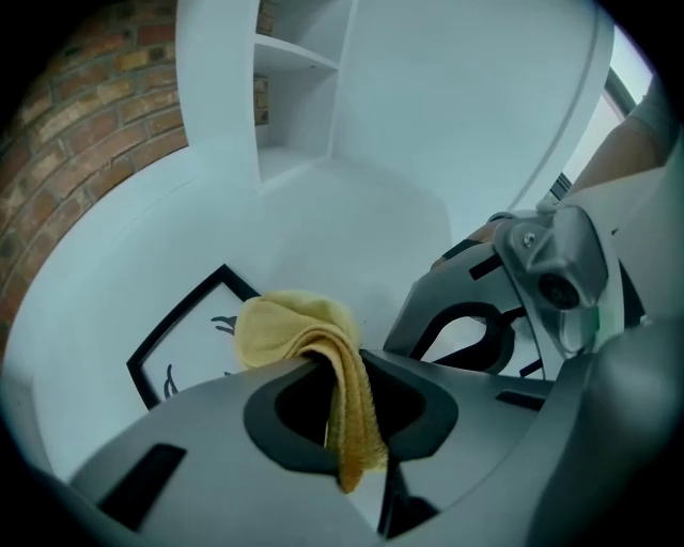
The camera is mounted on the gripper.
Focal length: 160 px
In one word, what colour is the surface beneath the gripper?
White
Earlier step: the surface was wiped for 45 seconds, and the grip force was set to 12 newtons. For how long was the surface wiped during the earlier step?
The surface was wiped for 45 seconds.
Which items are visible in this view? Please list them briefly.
Yellow cloth, black-framed picture, shelves, brick wall, grippers, person's arm
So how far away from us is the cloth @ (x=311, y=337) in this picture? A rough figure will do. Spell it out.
Ninety-three millimetres
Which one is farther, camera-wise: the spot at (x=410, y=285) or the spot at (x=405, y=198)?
The spot at (x=405, y=198)
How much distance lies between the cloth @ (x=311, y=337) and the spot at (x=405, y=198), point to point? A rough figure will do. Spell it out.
Three hundred sixty-four millimetres
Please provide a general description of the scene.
A gripper in the foreground holds a yellow cloth above a white surface, near a black-framed picture. A second gripper device and part of a person's arm appear on the right. White shelving and an exposed brick wall are visible in the background.
